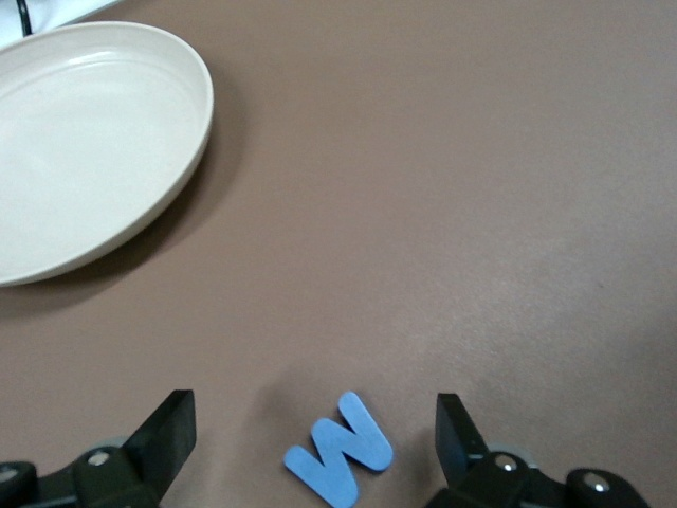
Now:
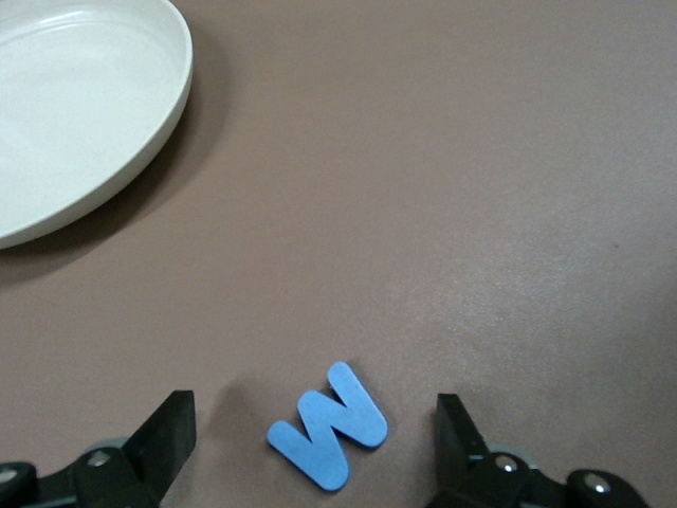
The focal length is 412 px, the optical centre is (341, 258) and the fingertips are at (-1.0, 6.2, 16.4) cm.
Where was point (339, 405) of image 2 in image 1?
[349, 432]
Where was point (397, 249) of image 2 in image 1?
[401, 285]
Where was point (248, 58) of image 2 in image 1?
[262, 98]
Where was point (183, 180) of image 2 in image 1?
[203, 216]
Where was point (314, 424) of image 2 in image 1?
[326, 449]
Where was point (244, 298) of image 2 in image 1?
[261, 330]
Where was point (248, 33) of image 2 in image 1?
[262, 74]
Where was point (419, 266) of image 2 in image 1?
[421, 302]
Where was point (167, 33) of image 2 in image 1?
[188, 74]
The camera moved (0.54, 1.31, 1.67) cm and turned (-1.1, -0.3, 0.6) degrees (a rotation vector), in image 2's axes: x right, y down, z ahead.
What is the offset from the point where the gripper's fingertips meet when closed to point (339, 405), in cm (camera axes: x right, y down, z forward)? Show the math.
Same point in image 1: (349, 432)
Lens distortion: small
Corrected for the turn = (349, 432) rotated by (1.1, 0.3, -0.6) degrees = (353, 423)
Disparity in y = 423 - 405 = 18 px
Pixels from centre = 423 - 258 = 165 px
Depth = (focal length * move down - pixels from centre * move ahead) / disparity = (412 * 1.31 - 165 * 1.67) / 18 = (539.72 - 275.55) / 18 = 264.17 / 18 = 14.7 cm
Right of the camera = (x - centre x) * depth / focal length = (339 - 341) * 14.7 / 412 = -0.1 cm
Down from the camera = (y - centre y) * depth / focal length = (405 - 258) * 14.7 / 412 = 5.2 cm
Offset = (right, down, depth) - fingertips = (-0.1, 5.2, 14.7) - (-1.0, 6.2, 16.4) = (0.9, -1.0, -1.7) cm
Between the fingers? maybe
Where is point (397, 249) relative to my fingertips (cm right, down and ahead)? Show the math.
Same point in image 1: (401, 285)
Lens distortion: small
Corrected for the turn = (401, 285) rotated by (1.1, 0.3, -0.6) degrees = (403, 276)
Disparity in y = 276 - 249 = 27 px
Pixels from centre = 276 - 258 = 18 px
Depth = (focal length * move down - pixels from centre * move ahead) / disparity = (412 * 1.31 - 18 * 1.67) / 27 = (539.72 - 30.06) / 27 = 509.66 / 27 = 18.9 cm
Right of the camera = (x - centre x) * depth / focal length = (397 - 341) * 18.9 / 412 = 2.6 cm
Down from the camera = (y - centre y) * depth / focal length = (249 - 258) * 18.9 / 412 = -0.4 cm
Offset = (right, down, depth) - fingertips = (2.6, -0.4, 18.9) - (-1.0, 6.2, 16.4) = (3.6, -6.6, 2.5) cm
Between the fingers? no
